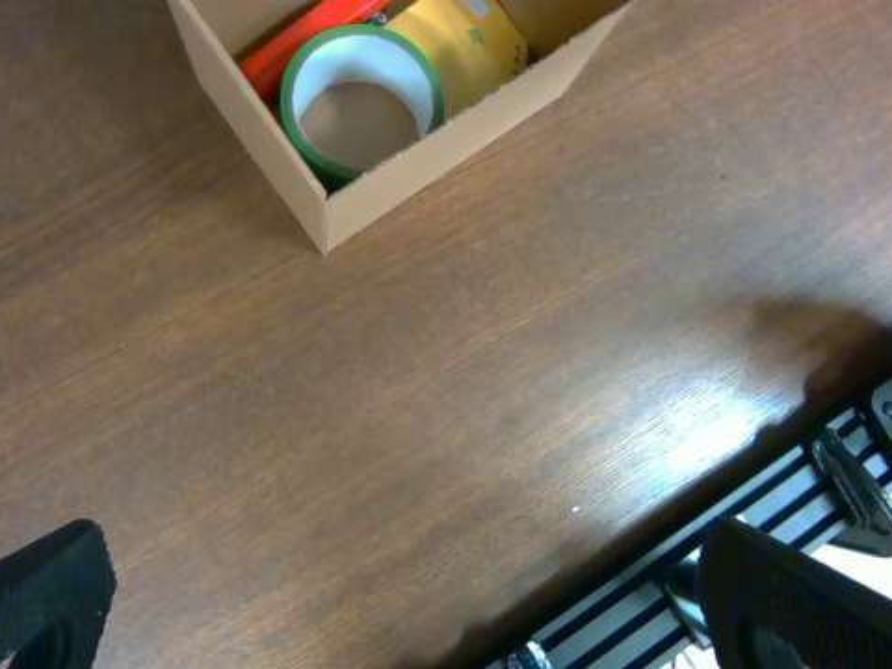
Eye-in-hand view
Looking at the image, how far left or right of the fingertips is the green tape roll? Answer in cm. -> Roughly 3.6 centimeters to the left for the green tape roll.
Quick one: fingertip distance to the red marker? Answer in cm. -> 32.1 centimeters.
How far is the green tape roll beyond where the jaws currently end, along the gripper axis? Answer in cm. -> About 31.3 centimeters along the axis.
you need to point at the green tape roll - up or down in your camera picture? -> Up, in the camera frame.
